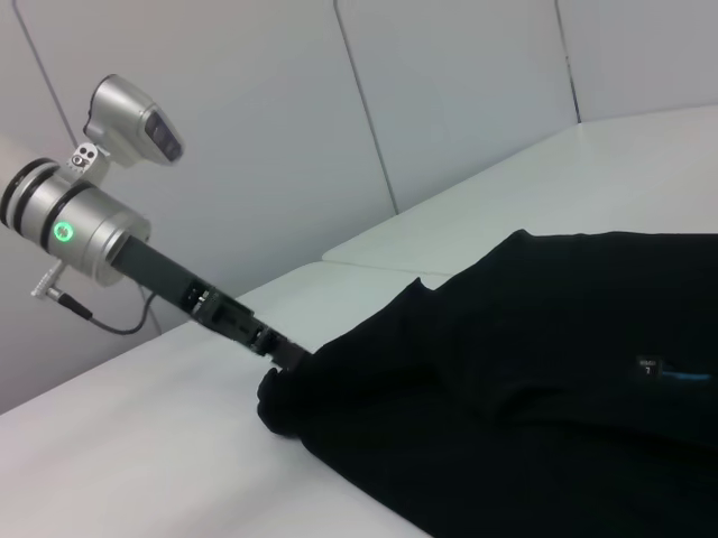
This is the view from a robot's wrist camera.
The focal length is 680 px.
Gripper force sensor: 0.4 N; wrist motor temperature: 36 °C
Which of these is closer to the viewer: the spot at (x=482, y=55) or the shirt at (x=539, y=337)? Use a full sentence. Weighing the spot at (x=482, y=55) against the shirt at (x=539, y=337) for camera distance, the nearer is the shirt at (x=539, y=337).
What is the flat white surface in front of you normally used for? It looks like a tabletop, which is used for putting things on and working at.
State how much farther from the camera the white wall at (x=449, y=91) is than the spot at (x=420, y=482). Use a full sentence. The distance from the camera to the white wall at (x=449, y=91) exceeds that to the spot at (x=420, y=482) by 68.3cm.
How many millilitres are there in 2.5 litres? 2,500 millilitres
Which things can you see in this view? Robot arm with gripper, black garment, white tabletop, panelled wall
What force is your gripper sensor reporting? The gripper force sensor is reporting 0.4 N.
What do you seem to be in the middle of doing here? A black garment seems to be being gripped and spread out or folded.
